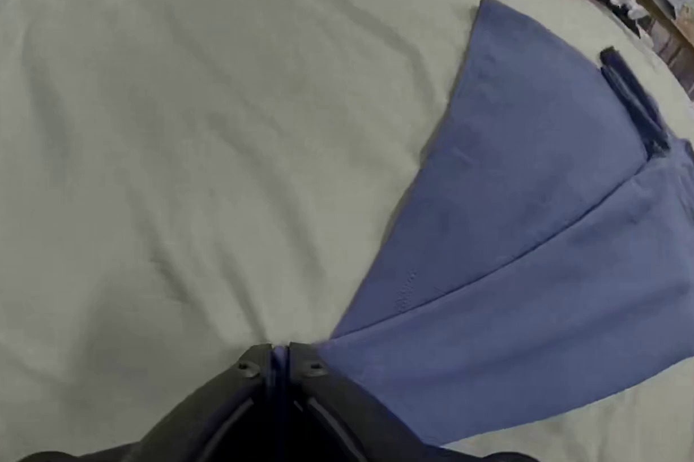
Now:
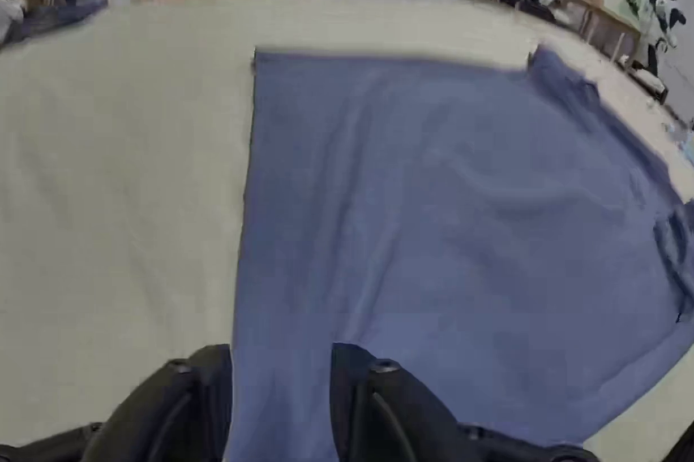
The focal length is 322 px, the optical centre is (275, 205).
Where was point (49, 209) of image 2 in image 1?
[41, 151]
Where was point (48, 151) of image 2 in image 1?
[59, 57]
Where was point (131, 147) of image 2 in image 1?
[182, 68]
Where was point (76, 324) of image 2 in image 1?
[64, 373]
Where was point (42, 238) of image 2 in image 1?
[24, 200]
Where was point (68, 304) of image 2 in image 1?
[53, 333]
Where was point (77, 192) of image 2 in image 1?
[87, 129]
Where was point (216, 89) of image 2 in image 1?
[317, 7]
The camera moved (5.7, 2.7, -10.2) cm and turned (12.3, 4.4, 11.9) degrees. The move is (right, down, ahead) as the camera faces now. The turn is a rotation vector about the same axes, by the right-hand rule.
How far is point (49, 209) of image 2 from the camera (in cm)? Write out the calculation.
In image 1: (41, 151)
Lens distortion: too large to triangulate
Depth ≈ 24.4 cm
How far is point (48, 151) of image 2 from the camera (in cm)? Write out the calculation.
In image 1: (59, 57)
Lens distortion: too large to triangulate
Depth ≈ 29.8 cm
